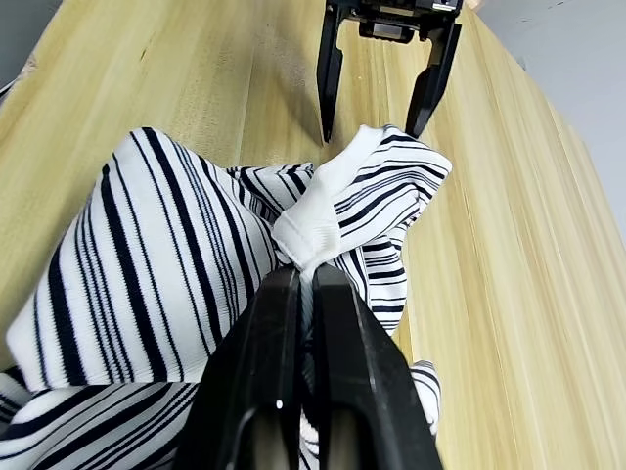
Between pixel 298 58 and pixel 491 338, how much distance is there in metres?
0.300

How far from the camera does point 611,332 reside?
49.5cm

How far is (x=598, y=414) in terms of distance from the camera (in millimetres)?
361

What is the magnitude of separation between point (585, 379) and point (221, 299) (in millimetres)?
479

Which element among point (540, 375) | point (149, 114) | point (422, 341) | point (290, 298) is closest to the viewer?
point (290, 298)

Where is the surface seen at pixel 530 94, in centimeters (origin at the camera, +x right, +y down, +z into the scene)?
(51.0, -36.7, 68.8)

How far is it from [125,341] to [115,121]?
11.6 cm

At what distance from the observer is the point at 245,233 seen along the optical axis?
0.394ft

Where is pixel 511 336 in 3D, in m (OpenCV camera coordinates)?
(0.199, 0.083, 0.296)

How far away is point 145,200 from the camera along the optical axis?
10.4 centimetres

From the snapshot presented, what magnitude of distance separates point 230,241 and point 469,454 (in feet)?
0.736

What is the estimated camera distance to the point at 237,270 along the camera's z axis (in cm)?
11.3

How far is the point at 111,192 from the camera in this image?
0.330 feet

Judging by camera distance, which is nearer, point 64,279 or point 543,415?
point 64,279

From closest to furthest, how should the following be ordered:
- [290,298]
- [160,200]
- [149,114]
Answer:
[290,298], [160,200], [149,114]

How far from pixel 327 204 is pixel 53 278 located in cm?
8.7

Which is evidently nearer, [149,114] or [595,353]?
[149,114]

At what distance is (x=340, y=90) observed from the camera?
266 millimetres

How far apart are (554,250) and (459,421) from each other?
0.371 metres

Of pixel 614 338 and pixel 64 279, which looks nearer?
pixel 64 279

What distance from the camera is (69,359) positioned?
0.280 feet

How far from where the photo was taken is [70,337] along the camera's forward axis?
0.086m

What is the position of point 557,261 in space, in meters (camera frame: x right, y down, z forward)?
(0.364, 0.014, 0.440)
